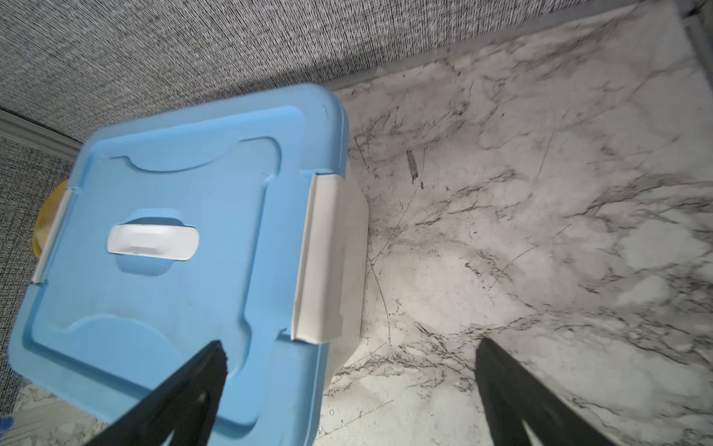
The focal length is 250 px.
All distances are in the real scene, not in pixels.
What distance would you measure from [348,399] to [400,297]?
0.408ft

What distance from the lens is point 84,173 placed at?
0.273 m

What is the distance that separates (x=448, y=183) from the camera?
0.307m

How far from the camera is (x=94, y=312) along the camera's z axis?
211 mm

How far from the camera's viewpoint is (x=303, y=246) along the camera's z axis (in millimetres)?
149

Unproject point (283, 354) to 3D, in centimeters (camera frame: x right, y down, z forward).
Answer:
(-3.5, 7.4, 13.9)

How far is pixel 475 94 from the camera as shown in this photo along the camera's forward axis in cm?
32.4

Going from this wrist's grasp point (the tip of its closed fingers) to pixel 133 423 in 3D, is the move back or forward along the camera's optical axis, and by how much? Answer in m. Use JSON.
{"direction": "back", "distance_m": 0.034}

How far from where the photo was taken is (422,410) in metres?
0.260

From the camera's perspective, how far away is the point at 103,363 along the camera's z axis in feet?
0.630

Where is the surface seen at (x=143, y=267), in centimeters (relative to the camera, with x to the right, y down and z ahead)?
(-16.3, 4.1, 20.2)

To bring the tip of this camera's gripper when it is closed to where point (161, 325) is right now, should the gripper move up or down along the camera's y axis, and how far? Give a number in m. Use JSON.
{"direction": "down", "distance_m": 0.025}

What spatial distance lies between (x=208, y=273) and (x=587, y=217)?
351 mm

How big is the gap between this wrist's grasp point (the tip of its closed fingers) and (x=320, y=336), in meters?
0.046

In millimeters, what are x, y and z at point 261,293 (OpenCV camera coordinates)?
(-53, 47, 157)

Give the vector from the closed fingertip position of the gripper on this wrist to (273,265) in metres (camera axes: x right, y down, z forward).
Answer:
(-0.045, -0.020, 0.064)

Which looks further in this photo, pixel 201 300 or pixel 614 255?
pixel 614 255

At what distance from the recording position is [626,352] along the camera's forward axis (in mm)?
218

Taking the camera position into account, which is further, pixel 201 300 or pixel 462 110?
pixel 462 110

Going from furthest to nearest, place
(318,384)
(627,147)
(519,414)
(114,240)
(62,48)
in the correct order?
(62,48) > (627,147) > (114,240) > (318,384) > (519,414)

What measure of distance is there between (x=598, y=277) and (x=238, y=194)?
1.086ft

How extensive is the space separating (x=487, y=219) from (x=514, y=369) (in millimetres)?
237

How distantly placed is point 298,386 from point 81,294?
0.231m

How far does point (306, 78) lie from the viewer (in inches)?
17.84

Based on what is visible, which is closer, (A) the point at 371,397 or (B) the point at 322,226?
(B) the point at 322,226

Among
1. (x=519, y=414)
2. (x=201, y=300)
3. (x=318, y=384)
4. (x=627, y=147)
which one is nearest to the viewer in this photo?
(x=519, y=414)

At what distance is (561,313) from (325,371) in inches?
9.48
